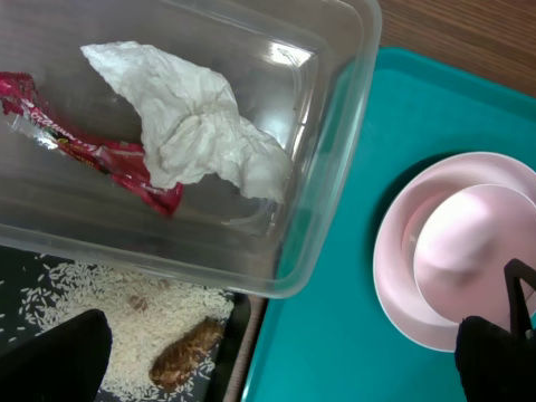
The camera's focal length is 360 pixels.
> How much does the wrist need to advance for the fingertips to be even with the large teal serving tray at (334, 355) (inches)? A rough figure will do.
7 inches
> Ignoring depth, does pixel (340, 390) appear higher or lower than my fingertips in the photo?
lower
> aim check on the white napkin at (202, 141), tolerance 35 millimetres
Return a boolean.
false
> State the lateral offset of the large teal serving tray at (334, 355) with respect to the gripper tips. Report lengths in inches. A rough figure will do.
right: 2 inches
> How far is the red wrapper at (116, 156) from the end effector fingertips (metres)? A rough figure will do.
0.21 metres
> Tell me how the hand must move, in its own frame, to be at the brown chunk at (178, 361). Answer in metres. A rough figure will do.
left: 0.09 metres, down: 0.18 metres, forward: 0.14 metres
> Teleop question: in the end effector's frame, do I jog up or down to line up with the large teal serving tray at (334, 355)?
down
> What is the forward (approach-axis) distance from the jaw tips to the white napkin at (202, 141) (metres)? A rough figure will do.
0.19 metres
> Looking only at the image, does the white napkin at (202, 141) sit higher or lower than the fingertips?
higher
